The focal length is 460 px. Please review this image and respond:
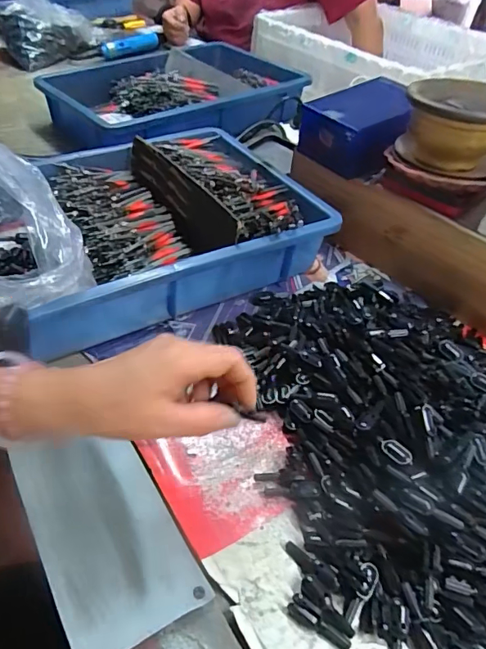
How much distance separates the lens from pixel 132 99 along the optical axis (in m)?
0.865

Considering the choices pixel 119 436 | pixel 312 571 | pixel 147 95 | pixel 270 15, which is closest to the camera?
pixel 119 436

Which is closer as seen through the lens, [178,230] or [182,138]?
[178,230]

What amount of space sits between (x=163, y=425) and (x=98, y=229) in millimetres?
296

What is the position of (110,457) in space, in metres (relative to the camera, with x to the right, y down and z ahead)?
(-0.108, 0.108, 0.363)

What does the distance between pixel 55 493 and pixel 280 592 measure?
7.02 inches

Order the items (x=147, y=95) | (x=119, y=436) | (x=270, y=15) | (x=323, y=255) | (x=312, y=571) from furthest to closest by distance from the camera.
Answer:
(x=270, y=15)
(x=147, y=95)
(x=323, y=255)
(x=312, y=571)
(x=119, y=436)

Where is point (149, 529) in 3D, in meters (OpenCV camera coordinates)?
(-0.070, 0.151, 0.334)

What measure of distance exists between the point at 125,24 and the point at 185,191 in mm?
1093

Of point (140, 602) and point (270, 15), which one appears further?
point (270, 15)

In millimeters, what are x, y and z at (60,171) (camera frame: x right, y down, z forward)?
(-237, -196, 580)

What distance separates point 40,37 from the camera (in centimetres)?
105.0

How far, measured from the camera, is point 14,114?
2.937 feet

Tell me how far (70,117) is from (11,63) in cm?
48.7

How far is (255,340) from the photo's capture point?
1.560ft

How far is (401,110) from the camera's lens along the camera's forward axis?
1.777ft

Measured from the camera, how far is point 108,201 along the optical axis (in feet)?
1.797

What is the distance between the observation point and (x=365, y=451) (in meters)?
0.369

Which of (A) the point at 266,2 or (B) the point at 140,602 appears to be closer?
(B) the point at 140,602

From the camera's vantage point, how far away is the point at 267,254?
1.670ft

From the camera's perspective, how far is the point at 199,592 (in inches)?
12.13

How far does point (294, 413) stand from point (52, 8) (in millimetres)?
1172

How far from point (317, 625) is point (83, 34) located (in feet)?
4.263
